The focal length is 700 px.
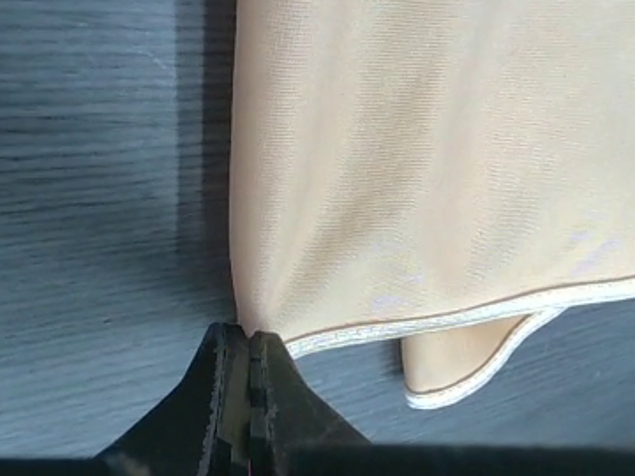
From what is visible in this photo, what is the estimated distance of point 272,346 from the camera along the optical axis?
5.01 inches

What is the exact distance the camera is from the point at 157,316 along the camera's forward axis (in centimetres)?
14.9

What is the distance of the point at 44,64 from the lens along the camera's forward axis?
0.11 metres

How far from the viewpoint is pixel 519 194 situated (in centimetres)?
18.2

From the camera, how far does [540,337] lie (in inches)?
9.98

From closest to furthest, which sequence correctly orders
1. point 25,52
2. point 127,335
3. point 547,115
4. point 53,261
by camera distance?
point 25,52 < point 53,261 < point 127,335 < point 547,115

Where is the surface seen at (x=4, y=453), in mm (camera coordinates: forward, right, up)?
(147, -69, -48)

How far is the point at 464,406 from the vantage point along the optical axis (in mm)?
251

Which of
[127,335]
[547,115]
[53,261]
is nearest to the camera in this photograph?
[53,261]

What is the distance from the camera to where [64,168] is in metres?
0.12

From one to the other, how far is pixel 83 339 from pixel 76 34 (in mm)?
64

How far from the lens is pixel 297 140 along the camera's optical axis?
0.13m

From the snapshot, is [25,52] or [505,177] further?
[505,177]

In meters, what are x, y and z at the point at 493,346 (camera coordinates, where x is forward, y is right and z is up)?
(0.216, 0.053, -0.033)

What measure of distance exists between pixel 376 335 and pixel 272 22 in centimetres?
8.7

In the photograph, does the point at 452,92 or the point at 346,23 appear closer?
the point at 346,23

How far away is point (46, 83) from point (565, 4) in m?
0.11

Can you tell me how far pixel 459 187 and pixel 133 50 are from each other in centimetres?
8.5

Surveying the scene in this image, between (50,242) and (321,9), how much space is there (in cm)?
6.5

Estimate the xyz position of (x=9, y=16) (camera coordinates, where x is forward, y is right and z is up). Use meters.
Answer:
(0.101, -0.046, 0.033)

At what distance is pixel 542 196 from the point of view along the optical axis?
188 millimetres

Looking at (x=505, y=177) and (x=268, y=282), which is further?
(x=505, y=177)

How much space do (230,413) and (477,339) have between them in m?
0.13
